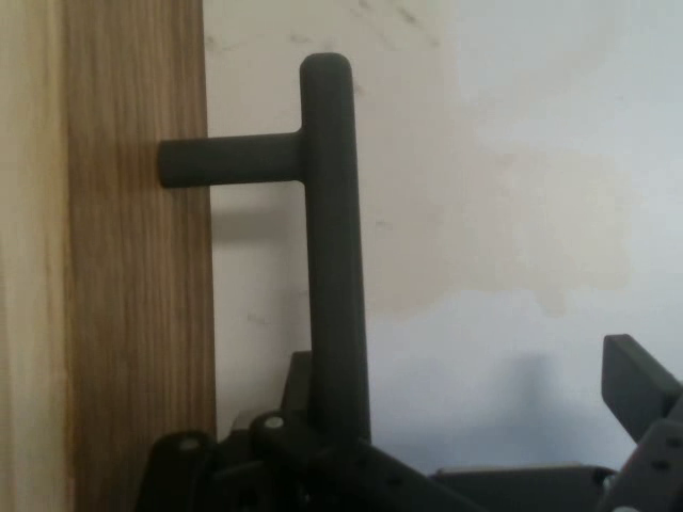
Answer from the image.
1. Tell me how far into the scene pixel 320,191 sits, measured from the camera. Report lengths in cm. A rough figure will do. Leave out the unit.
16
2. Next: the handle at 333,267 or pixel 435,351, which is closer to the camera?
handle at 333,267
3. Distance, pixel 235,152 to pixel 435,351 in cm? A rough figure will do. Leave out the unit.
11
